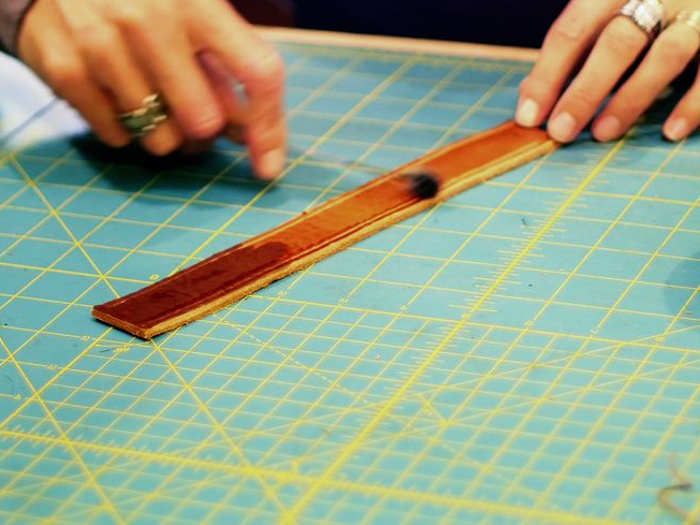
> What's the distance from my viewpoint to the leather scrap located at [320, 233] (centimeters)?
84.9 centimeters
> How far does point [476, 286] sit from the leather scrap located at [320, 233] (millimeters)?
85 millimeters
